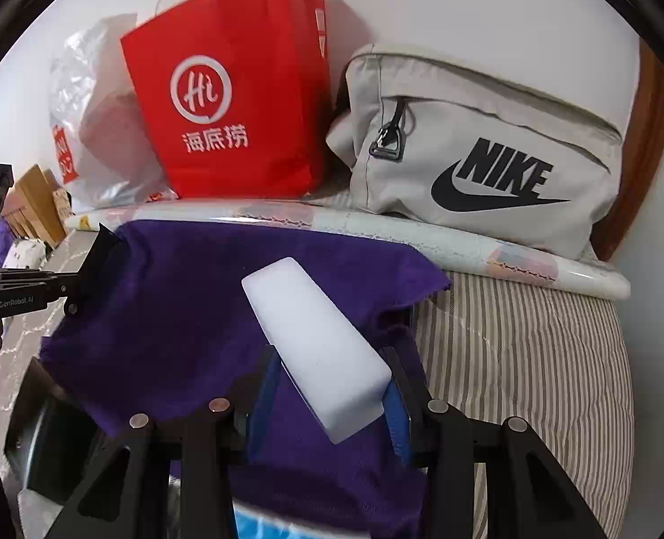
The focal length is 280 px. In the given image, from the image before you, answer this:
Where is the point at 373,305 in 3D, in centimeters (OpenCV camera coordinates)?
(3.2, 2.7, 20.8)

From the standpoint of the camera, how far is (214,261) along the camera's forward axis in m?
0.26

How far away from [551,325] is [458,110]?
0.721ft

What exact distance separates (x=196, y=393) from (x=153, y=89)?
1.111 ft

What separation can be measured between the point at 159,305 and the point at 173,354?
6.3 centimetres

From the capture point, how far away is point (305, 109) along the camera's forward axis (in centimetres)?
24.8

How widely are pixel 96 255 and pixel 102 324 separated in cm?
7.9

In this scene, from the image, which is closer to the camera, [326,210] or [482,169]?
[482,169]

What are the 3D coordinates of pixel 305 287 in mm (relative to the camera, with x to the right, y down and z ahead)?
(-12, 8, 127)

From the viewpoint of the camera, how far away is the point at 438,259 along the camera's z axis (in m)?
0.23

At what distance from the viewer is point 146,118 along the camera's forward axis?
261mm

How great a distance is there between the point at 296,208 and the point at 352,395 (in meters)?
0.21

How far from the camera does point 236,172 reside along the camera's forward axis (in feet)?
1.01

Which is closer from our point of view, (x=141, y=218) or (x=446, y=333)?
(x=446, y=333)

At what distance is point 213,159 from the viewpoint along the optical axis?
0.983ft

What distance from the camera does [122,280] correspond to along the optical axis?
9.81 inches

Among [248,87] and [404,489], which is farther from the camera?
[248,87]

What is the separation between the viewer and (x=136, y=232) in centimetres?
27.1

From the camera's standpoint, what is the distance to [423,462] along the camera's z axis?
5.7 cm

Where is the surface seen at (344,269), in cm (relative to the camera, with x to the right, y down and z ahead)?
(1.0, 0.0, 22.8)

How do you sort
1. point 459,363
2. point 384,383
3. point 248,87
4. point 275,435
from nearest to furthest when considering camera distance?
1. point 384,383
2. point 275,435
3. point 459,363
4. point 248,87

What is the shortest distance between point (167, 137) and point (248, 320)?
27.0cm

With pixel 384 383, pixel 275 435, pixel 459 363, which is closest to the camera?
pixel 384 383
